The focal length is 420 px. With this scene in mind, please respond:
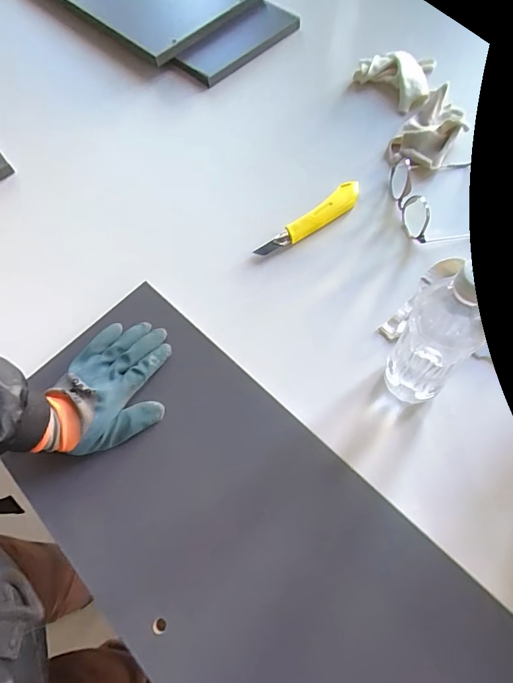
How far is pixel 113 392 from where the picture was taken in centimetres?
46.2

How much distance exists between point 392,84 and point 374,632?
0.785m

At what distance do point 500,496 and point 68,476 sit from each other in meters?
0.458

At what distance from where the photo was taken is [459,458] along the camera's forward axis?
45.1 centimetres

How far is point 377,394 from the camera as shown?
1.584 feet

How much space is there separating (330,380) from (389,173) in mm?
343

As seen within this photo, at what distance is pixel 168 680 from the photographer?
1.237ft

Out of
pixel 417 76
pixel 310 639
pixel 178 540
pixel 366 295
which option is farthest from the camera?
pixel 417 76

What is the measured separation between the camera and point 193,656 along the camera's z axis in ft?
1.261

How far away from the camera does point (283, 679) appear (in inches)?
14.70

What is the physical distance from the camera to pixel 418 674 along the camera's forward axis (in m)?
0.357

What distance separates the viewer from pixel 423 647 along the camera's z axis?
0.364 meters

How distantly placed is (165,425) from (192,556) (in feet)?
0.456

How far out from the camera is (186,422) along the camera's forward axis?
1.570 ft

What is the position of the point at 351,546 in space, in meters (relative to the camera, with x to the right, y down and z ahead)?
(0.093, 0.200, 0.408)

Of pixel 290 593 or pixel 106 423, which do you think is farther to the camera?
pixel 106 423

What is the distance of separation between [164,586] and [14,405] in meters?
0.225

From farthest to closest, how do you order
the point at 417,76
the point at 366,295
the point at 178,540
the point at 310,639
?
the point at 417,76 → the point at 366,295 → the point at 178,540 → the point at 310,639

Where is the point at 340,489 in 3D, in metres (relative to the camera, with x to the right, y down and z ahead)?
(0.085, 0.152, 0.428)

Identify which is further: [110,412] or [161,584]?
[110,412]

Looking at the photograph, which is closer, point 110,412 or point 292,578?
point 292,578

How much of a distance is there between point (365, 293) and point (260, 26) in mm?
635

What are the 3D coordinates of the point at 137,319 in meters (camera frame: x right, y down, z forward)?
(-0.152, -0.028, 0.538)
